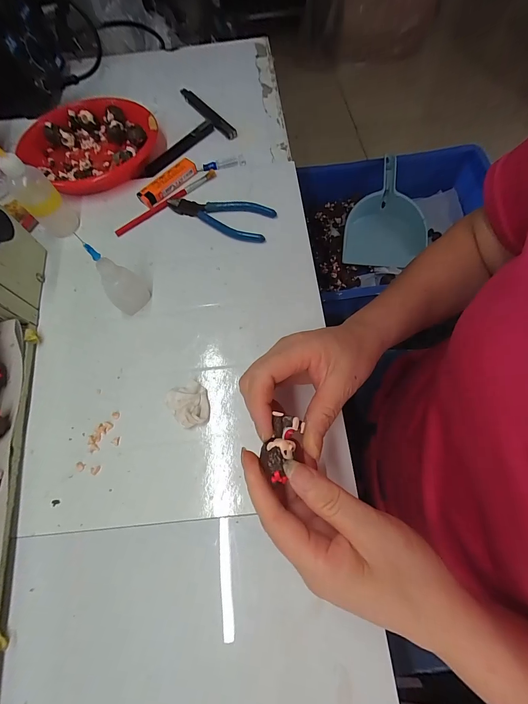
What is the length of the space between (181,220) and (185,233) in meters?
0.017

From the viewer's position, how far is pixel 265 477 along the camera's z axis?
0.656ft

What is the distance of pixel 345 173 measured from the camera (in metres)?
0.762

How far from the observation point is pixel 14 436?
10.76 inches

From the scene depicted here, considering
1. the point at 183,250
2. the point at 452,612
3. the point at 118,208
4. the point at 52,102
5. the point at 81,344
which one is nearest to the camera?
the point at 452,612

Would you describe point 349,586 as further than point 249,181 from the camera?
No

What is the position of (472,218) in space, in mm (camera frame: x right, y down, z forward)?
(216, -138, 324)

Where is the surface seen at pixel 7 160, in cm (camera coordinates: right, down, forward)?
(-24.1, -18.0, 29.4)

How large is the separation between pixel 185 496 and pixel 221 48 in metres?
0.598

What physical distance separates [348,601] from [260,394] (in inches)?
4.86

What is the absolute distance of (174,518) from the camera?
258 millimetres

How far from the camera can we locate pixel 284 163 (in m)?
0.393

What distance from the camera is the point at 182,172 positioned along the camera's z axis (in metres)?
0.378

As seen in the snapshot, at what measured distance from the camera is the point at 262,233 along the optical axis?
0.351 metres

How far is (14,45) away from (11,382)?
0.432 metres

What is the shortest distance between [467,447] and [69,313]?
38.2 centimetres

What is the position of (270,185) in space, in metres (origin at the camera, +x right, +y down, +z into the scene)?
(0.008, -0.200, 0.375)

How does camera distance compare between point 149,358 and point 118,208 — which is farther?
point 118,208

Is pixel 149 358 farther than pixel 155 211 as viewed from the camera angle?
No

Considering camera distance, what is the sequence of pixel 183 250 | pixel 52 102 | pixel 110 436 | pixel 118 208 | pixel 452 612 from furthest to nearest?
pixel 52 102, pixel 118 208, pixel 183 250, pixel 110 436, pixel 452 612

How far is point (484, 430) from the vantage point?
7.79 inches

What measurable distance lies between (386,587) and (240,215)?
1.163 feet

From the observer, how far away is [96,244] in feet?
1.181
